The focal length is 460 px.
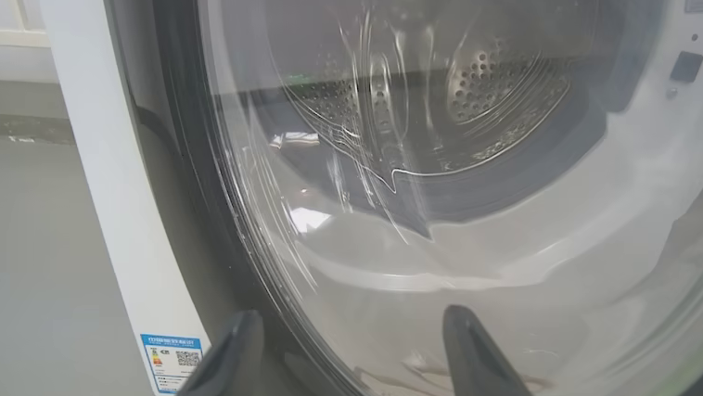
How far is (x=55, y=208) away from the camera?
0.902 metres

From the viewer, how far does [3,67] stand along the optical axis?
1.186 metres

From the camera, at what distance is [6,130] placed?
1131mm

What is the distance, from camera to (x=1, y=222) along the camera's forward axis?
33.25 inches

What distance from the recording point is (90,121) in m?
0.371

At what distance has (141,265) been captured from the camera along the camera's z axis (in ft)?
1.417

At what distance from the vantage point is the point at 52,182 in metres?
0.979

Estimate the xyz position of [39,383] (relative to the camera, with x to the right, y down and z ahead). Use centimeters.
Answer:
(-39.5, 23.5, 56.2)

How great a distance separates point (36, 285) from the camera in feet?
2.337

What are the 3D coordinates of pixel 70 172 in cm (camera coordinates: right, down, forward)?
(-61.3, -5.3, 101.3)

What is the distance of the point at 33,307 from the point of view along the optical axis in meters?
0.673
